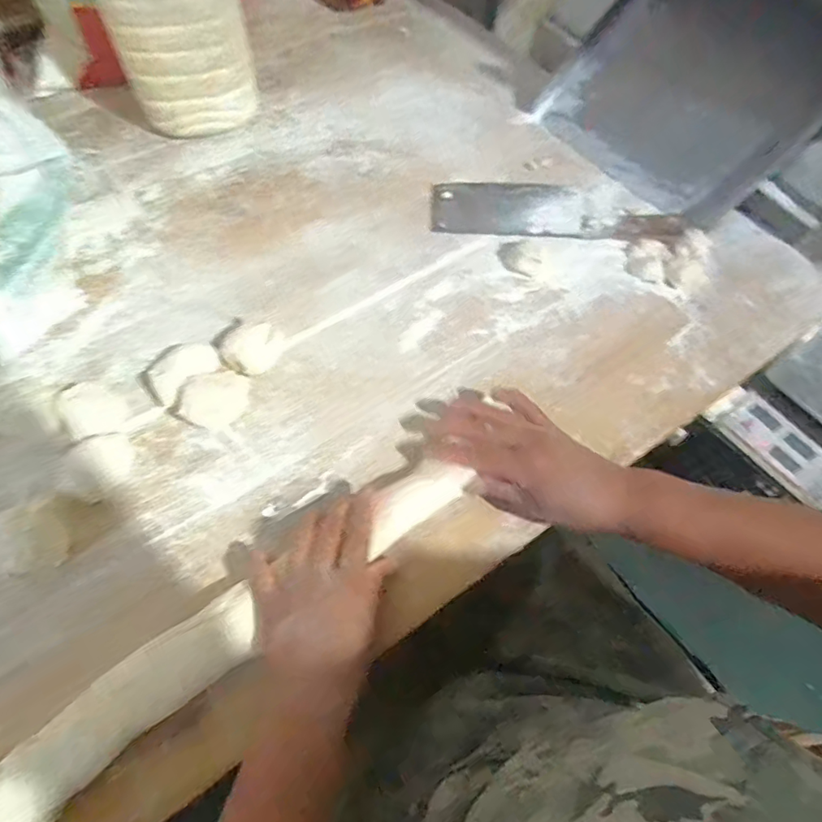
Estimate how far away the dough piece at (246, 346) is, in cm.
49.1
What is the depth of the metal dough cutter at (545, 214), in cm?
61.7
